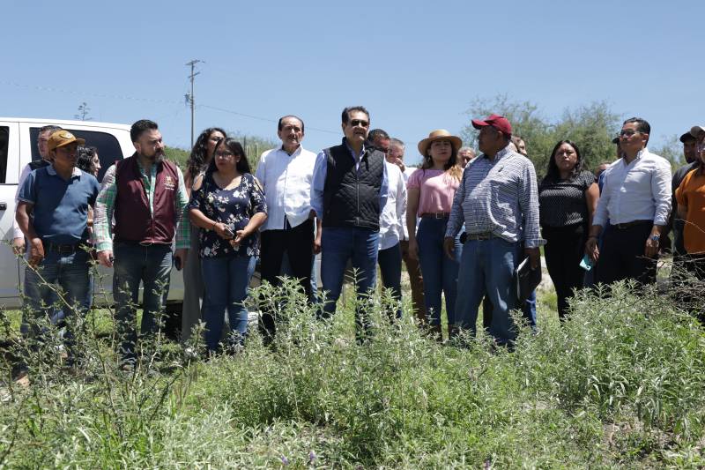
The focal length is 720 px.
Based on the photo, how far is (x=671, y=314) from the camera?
15.8 ft

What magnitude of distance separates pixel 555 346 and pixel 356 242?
7.23ft

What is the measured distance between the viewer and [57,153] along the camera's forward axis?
5.91 meters

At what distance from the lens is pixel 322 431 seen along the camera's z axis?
380 centimetres

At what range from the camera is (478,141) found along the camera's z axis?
19.5 ft

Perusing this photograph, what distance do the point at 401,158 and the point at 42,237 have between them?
14.2 feet

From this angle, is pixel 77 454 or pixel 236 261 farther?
pixel 236 261

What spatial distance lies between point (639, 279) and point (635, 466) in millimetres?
3172

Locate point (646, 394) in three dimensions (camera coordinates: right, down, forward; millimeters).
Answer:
(1596, 866, 3898)

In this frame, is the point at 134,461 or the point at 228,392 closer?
the point at 134,461

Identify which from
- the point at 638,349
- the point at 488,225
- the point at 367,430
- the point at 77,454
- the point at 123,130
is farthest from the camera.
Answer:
the point at 123,130

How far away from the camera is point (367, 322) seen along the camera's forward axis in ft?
13.5

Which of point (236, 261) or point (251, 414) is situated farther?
point (236, 261)

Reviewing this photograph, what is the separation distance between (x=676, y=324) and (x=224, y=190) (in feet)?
12.2

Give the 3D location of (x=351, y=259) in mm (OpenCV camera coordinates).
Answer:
(-12, 216, 6297)

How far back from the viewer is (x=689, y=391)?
3969 millimetres

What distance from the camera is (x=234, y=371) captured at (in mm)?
4195

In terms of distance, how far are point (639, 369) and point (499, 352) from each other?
85 cm

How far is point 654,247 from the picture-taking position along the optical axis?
20.3 ft

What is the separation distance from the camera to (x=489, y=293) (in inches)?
229

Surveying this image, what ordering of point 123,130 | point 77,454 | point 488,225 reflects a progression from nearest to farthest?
point 77,454 → point 488,225 → point 123,130

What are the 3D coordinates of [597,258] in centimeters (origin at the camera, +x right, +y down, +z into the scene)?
(232, 23, 679)

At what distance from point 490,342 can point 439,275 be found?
265 cm
